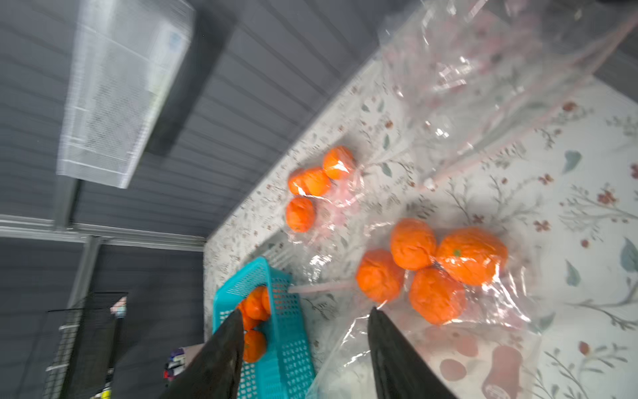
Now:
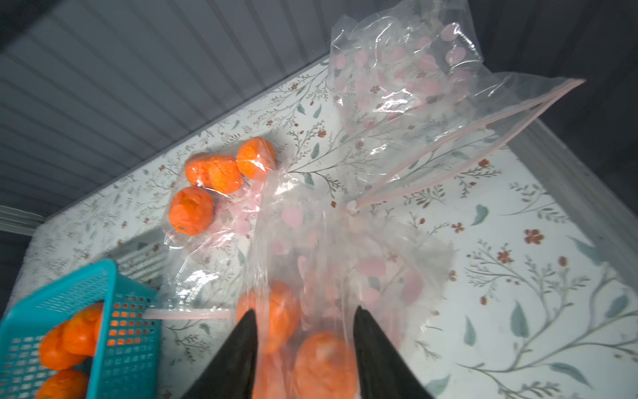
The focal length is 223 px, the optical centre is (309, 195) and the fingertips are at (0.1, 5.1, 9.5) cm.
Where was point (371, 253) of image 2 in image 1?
[456, 220]
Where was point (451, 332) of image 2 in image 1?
[551, 276]
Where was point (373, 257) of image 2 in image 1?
[459, 222]
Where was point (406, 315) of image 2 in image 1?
[500, 266]
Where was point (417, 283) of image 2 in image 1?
[507, 238]
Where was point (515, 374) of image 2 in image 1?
[630, 306]
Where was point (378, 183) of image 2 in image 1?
[452, 156]
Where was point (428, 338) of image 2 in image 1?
[526, 284]
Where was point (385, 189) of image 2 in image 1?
[460, 159]
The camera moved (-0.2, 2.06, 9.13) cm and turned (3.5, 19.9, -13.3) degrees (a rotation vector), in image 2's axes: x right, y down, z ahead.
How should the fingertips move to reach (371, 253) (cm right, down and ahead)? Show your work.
Match in image 1: (456, 220)
Lens distortion: small
Without the rotation = (456, 220) rotated by (-3.5, -19.9, 13.3) degrees = (355, 250)
Parallax in x = 355 − 371 = -16 px
Pixels from centre = 355 − 309 = 46 px
Depth = (focal length × move right − pixels from centre × move ahead) ÷ parallax = (223 × (-0.2) − 46 × 9.13) ÷ (-16) = (-44.6 − 419.98) ÷ (-16) = -464.58 ÷ (-16) = 29.0 cm
Right of the camera ≈ 8.1 cm
Down from the camera ≈ 7.0 cm
From the fingertips = (right, down, depth) − fingertips = (8.1, 7.0, 29.0) − (0.1, 5.1, 9.5) = (8.0, 1.9, 19.5) cm
Between the fingers? no
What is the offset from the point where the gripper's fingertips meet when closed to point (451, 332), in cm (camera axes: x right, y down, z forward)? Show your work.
Match in image 1: (551, 276)
Lens distortion: small
Without the rotation = (551, 276) rotated by (-3.5, -19.9, 13.3) degrees = (410, 306)
Parallax in x = 410 − 451 = -41 px
Pixels from centre = 410 − 309 = 101 px
Depth = (focal length × move right − pixels from centre × move ahead) ÷ parallax = (223 × (-0.2) − 101 × 9.13) ÷ (-41) = (-44.6 − 922.13) ÷ (-41) = -966.73 ÷ (-41) = 23.6 cm
Right of the camera ≈ 15.1 cm
Down from the camera ≈ 13.5 cm
From the fingertips = (right, down, depth) − fingertips = (15.1, 13.5, 23.6) − (0.1, 5.1, 9.5) = (15.0, 8.4, 14.1) cm
Between the fingers? no
